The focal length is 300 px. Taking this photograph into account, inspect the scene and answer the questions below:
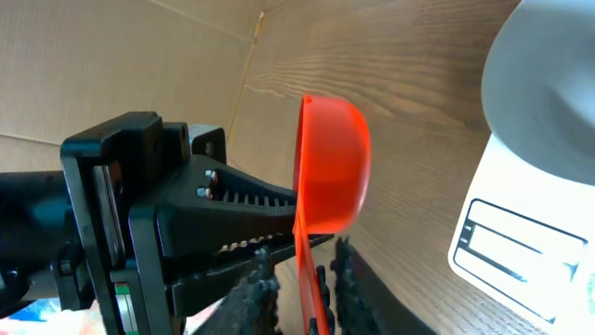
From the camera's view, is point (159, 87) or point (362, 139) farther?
point (159, 87)

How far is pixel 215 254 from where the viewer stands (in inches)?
5.15

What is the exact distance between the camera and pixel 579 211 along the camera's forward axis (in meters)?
0.17

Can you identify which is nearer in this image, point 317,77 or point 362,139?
point 362,139

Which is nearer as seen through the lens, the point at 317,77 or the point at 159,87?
the point at 317,77

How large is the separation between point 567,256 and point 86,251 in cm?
24.3

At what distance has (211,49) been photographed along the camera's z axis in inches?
30.88

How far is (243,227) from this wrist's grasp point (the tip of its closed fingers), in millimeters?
35

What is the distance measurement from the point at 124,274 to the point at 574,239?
23.1cm

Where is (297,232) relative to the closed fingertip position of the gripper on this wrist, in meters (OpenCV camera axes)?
(0.001, -0.011, 0.016)

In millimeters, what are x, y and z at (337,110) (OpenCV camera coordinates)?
(16, -20, 110)

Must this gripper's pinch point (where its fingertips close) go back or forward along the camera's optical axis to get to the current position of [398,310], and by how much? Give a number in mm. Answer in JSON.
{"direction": "back", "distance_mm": 36}

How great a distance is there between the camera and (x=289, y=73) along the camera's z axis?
23.24 inches

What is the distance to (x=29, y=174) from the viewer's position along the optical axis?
12.4 cm

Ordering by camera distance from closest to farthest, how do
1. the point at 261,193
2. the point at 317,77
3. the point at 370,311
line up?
the point at 370,311 < the point at 261,193 < the point at 317,77

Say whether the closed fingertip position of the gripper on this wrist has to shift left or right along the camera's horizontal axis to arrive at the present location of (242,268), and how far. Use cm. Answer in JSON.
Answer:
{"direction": "left", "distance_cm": 2.2}

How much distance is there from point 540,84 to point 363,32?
0.28 m

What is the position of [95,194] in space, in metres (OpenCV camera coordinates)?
(-0.068, 0.010, 0.103)

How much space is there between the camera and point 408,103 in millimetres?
321

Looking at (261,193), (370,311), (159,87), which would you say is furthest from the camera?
(159,87)

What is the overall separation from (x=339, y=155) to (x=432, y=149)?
215mm

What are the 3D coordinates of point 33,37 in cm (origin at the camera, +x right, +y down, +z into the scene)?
(-55.9, -27.3, 63.8)

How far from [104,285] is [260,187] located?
0.07 meters

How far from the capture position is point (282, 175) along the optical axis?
536 mm

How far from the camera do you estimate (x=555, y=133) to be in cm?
16.5

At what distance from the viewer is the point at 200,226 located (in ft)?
0.37

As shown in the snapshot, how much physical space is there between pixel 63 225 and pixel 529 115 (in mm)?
234
